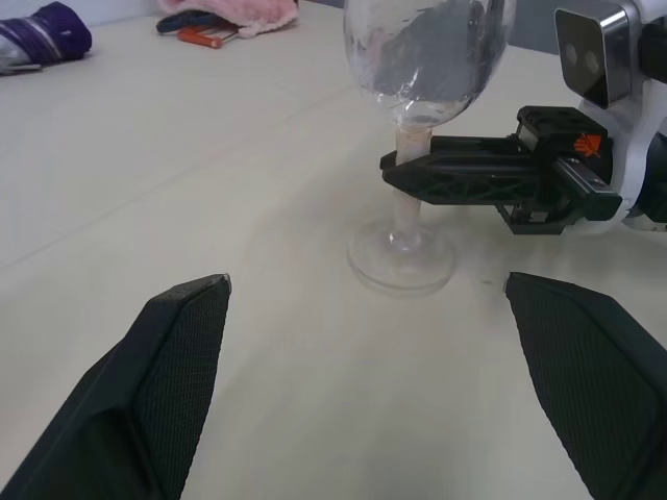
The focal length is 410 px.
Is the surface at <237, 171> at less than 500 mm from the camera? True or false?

true

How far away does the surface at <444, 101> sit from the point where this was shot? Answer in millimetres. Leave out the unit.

161

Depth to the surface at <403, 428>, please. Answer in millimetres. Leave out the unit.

171

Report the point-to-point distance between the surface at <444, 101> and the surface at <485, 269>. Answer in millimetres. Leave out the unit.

119

